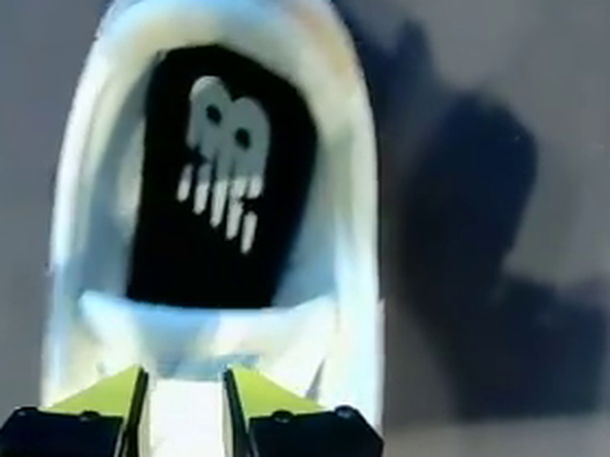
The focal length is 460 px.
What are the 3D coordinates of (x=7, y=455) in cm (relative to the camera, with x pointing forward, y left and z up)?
(6.5, 5.1, -4.4)

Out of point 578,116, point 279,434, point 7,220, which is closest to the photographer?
point 279,434

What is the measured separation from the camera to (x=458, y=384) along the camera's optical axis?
0.248m

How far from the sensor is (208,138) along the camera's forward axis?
0.150 metres

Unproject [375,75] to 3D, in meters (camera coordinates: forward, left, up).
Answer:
(0.195, -0.034, 0.066)

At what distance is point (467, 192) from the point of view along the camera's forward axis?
216 mm

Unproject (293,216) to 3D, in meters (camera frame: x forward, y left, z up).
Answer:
(0.161, 0.004, 0.004)

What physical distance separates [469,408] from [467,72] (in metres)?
0.188

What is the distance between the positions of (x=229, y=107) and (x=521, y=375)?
23.5 cm

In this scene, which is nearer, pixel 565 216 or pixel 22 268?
pixel 22 268

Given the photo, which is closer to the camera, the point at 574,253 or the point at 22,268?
the point at 22,268

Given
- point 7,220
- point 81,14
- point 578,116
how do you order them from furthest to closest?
point 578,116, point 7,220, point 81,14

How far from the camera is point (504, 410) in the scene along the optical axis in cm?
26.1

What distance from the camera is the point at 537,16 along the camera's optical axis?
19.7 centimetres

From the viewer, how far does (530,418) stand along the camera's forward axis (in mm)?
268

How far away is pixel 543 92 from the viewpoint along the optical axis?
208mm

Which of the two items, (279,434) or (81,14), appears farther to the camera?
(81,14)

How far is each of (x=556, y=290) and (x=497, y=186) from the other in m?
0.080

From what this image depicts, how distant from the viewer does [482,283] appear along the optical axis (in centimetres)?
23.2

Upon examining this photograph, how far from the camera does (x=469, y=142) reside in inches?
8.25

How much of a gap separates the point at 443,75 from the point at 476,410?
0.193 meters

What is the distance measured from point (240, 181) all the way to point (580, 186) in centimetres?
19.2

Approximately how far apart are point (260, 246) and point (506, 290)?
0.149 m
